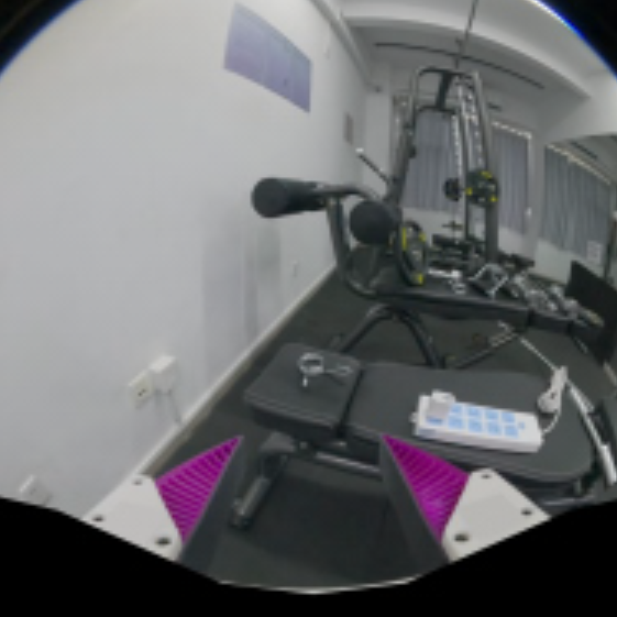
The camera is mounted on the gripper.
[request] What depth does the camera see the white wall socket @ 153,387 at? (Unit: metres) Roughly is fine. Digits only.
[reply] 0.84
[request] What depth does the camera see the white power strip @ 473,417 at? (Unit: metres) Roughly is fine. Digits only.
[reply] 0.49
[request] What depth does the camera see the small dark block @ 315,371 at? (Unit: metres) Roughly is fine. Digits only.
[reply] 0.68
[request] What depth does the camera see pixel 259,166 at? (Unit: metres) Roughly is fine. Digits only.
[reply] 1.25
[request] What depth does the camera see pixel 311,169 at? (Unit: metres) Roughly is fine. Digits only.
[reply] 1.91
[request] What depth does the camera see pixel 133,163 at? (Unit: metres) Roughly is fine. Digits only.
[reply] 0.61
